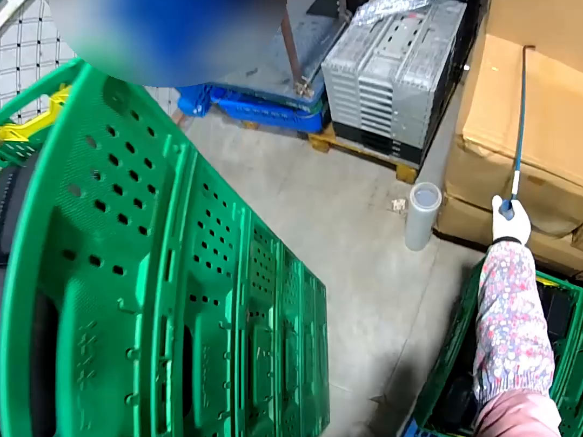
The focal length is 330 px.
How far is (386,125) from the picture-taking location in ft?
4.005

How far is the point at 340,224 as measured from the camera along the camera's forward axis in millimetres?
1569

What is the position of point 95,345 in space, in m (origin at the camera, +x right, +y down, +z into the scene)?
(-0.176, 0.111, 0.242)

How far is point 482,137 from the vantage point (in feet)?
2.198

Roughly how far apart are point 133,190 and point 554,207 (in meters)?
0.992

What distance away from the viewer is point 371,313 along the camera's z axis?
1362mm

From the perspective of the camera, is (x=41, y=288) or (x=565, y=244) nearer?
(x=41, y=288)

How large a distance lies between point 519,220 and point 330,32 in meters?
1.105

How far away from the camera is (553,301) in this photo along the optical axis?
0.872 m

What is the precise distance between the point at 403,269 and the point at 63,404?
55.49 inches

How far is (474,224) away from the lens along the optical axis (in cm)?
92.1

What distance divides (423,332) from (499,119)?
3.194 ft

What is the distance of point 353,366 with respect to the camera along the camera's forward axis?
4.178 feet

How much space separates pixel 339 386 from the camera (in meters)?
1.249

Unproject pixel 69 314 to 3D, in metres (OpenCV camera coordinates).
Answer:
(-0.188, 0.079, 0.225)

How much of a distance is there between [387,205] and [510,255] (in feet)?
3.549

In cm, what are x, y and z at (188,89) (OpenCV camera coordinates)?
(-70.0, -84.9, 202.4)

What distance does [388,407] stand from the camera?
1.186 metres

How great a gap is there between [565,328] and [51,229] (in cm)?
134.5
